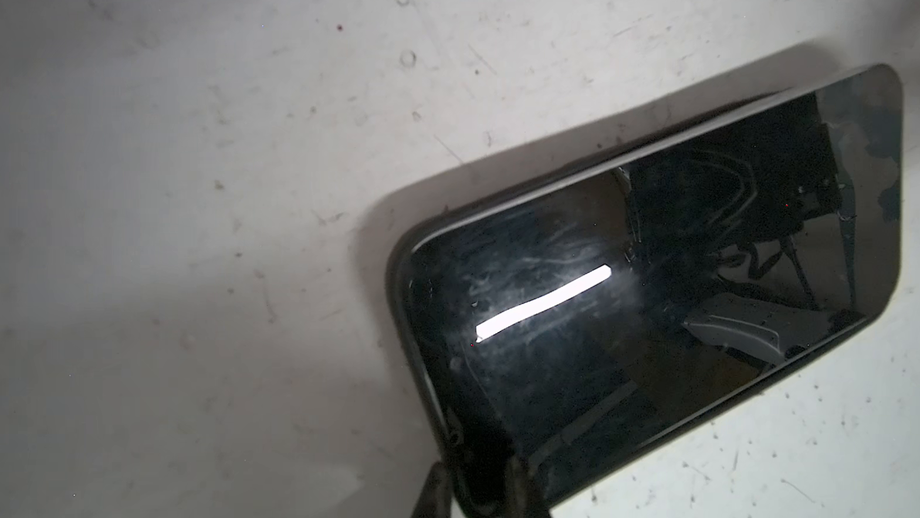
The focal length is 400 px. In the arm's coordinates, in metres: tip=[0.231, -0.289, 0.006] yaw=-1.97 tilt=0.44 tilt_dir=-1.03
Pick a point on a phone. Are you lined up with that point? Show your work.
Phone: pixel (616, 295)
Where the gripper would land: (472, 480)
Error right in the image ≈ 0.036 m
Error up in the image ≈ 0.040 m
Image right, in the arm's axes = (cos(yaw), sin(yaw)) = (cos(-1.97), sin(-1.97)) = (-0.389, -0.921)
Image up, in the arm's axes = (-sin(yaw), cos(yaw)) = (0.921, -0.389)
Move = error right · image right + error up · image up = 0.036 · (-0.389, -0.921) + 0.040 · (0.921, -0.389) = (0.023, -0.049) m
Target = tip + move = (0.231, -0.289) + (0.023, -0.049) = (0.254, -0.338) m
Distance to move = √(0.023² + (-0.049)²) = 0.054 m
Lined up (within 0.02 m)? 0.054 ≥ 0.02, so no
